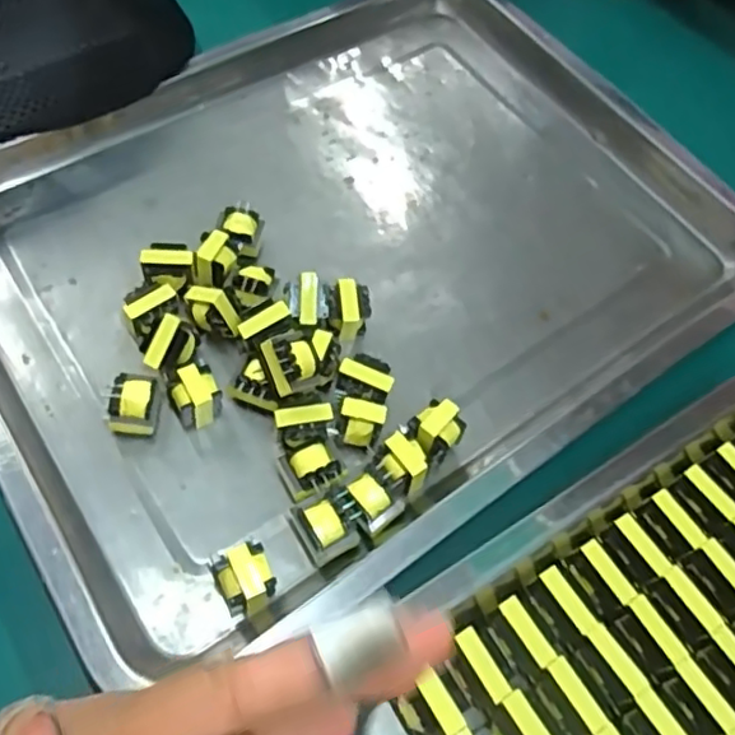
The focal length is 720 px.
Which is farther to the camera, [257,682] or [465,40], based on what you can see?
[465,40]

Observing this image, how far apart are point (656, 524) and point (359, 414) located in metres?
0.127

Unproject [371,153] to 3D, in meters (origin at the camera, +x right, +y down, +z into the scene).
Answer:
(0.002, -0.126, 0.411)

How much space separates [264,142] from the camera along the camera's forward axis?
40.2 cm

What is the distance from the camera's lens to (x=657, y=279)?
1.273 ft

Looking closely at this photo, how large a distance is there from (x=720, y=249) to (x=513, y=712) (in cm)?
26.8

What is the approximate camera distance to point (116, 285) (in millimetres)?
347

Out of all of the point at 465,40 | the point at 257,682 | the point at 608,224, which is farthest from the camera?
the point at 465,40

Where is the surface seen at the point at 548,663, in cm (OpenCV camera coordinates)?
(6.2, 10.2, 26.8)

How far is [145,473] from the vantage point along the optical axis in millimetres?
303

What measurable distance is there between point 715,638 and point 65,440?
265 millimetres

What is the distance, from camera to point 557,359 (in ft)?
1.184

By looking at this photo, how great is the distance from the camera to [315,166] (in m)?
0.402

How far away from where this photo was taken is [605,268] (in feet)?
1.291

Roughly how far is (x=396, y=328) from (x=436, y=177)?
0.349ft

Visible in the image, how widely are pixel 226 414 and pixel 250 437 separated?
15 millimetres

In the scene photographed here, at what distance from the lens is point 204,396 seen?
299 millimetres

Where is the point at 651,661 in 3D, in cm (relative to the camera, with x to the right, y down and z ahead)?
(10.2, 10.5, 27.9)

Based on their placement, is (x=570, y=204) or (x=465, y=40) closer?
(x=570, y=204)

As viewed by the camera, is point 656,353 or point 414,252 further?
point 414,252

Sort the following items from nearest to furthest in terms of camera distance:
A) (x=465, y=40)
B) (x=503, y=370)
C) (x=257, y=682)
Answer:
1. (x=257, y=682)
2. (x=503, y=370)
3. (x=465, y=40)

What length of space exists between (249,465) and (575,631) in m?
0.142

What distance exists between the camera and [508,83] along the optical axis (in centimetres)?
45.6
